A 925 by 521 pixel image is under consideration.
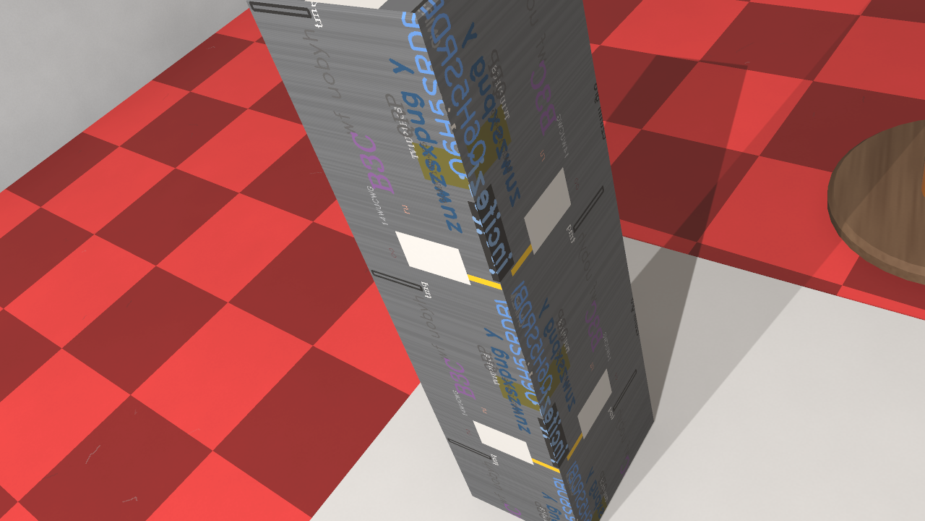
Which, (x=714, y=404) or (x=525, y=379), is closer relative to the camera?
(x=525, y=379)

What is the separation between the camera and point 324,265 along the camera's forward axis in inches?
14.80

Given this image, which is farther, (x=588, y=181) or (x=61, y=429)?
(x=61, y=429)

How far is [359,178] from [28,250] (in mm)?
326

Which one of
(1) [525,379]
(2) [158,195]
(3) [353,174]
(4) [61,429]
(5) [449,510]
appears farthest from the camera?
(2) [158,195]

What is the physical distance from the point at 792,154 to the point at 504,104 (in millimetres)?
226

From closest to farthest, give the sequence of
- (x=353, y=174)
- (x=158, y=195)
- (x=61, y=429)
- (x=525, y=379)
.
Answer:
(x=353, y=174)
(x=525, y=379)
(x=61, y=429)
(x=158, y=195)

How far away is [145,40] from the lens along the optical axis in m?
0.530

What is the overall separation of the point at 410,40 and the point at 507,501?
0.163 meters

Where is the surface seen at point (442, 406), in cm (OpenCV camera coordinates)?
(-0.5, 4.0, 24.0)

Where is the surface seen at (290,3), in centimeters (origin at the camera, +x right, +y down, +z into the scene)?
(-3.0, -4.5, 15.3)

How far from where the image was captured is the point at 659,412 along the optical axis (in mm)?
282

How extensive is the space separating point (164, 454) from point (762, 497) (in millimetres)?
208

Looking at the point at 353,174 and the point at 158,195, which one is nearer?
the point at 353,174

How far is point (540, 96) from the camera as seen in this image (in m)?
0.174

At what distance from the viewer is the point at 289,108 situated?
1.561 ft

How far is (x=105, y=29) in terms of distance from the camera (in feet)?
1.671

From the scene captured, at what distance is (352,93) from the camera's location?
0.529 ft

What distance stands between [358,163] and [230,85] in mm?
363

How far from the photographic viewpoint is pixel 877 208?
0.311 meters

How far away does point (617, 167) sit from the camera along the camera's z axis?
0.374m

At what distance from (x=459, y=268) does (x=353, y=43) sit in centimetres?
5.4

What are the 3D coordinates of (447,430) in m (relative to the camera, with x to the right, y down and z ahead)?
(-0.004, 0.048, 0.250)
